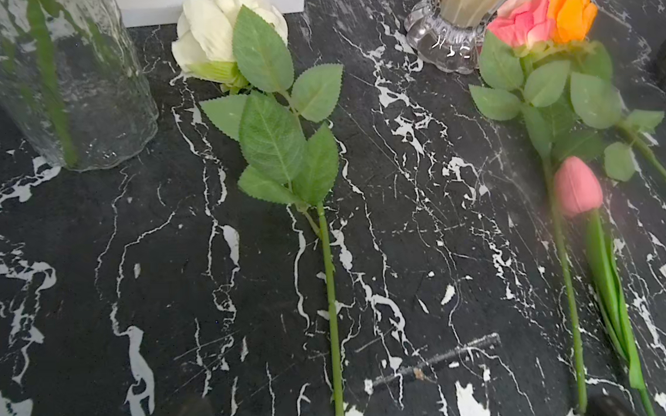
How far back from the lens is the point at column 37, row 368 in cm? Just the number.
23.6
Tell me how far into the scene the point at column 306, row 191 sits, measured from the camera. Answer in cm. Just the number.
27.0
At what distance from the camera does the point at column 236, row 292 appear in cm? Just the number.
26.0
